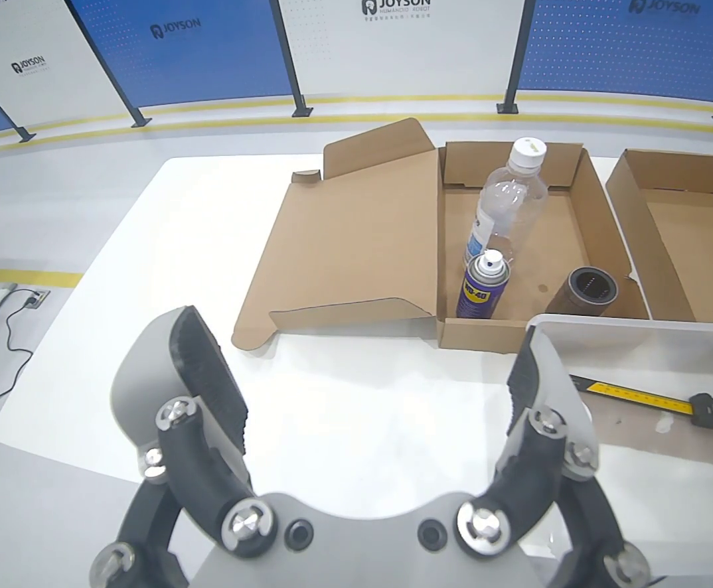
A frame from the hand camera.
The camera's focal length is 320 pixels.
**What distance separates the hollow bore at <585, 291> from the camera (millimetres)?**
The camera is 346 mm from the hollow bore at <585, 291>.

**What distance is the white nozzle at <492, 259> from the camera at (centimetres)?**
Roughly 30.8 cm from the viewpoint.

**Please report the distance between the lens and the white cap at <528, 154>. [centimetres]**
About 28.3 cm from the camera.

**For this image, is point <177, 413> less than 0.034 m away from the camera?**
no

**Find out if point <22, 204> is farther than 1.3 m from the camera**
yes

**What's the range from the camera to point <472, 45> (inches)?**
Estimated at 76.1 in.

